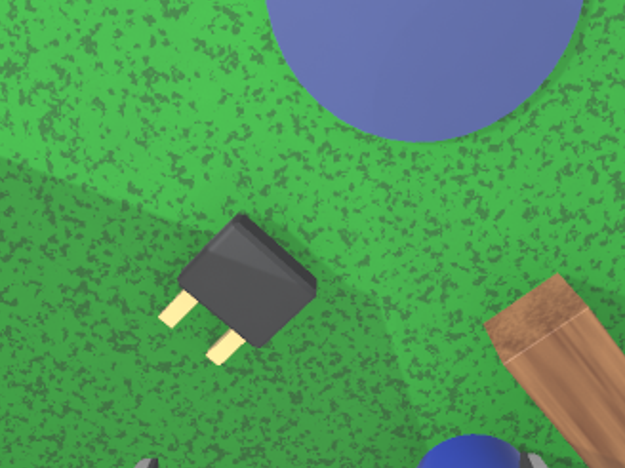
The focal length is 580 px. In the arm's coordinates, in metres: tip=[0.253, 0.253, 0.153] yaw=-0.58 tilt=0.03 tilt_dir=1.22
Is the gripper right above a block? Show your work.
Block: pixel (589, 390)
Spot straight below the gripper: (340, 282)
Offset right in the image ≈ 0.083 m
Offset up in the image ≈ -0.027 m
Image right, in the arm's axes = (cos(yaw), sin(yaw)) = (cos(-0.58), sin(-0.58)) = (0.836, -0.548)
Image up, in the arm's axes = (-sin(yaw), cos(yaw)) = (0.548, 0.836)
Move = offset right · image right + offset up · image up = 0.083 · (0.836, -0.548) + (-0.027) · (0.548, 0.836) = (0.055, -0.068) m
Goal = tip + move = (0.253, 0.253) + (0.055, -0.068) = (0.308, 0.185) m
Distance to move = √(0.055² + (-0.068)²) = 0.087 m
Lined up (within 0.02 m)? 0.087 ≥ 0.02, so no
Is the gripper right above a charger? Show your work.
Charger: pixel (242, 286)
Spot straight below the gripper: (340, 282)
Offset right in the image ≈ -0.032 m
Offset up in the image ≈ 0.005 m
Image right, in the arm's axes = (cos(yaw), sin(yaw)) = (cos(-0.58), sin(-0.58)) = (0.836, -0.548)
Image up, in the arm's axes = (-sin(yaw), cos(yaw)) = (0.548, 0.836)
Move = offset right · image right + offset up · image up = -0.032 · (0.836, -0.548) + 0.005 · (0.548, 0.836) = (-0.024, 0.022) m
Goal = tip + move = (0.253, 0.253) + (-0.024, 0.022) = (0.229, 0.275) m
Distance to move = √((-0.024)² + 0.022²) = 0.033 m
Lined up (within 0.02 m)? 0.033 ≥ 0.02, so no
